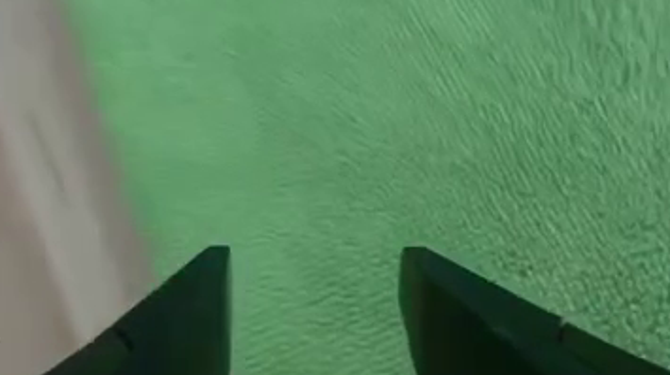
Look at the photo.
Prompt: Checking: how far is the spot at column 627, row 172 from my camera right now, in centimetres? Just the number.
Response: 14.5

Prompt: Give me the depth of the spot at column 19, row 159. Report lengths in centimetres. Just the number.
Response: 17.9

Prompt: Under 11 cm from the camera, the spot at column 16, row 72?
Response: No.

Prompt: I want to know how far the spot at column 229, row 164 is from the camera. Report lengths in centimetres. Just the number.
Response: 16.5

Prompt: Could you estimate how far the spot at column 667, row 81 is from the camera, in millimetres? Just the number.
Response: 147

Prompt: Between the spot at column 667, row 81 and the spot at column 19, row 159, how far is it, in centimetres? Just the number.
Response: 17.6

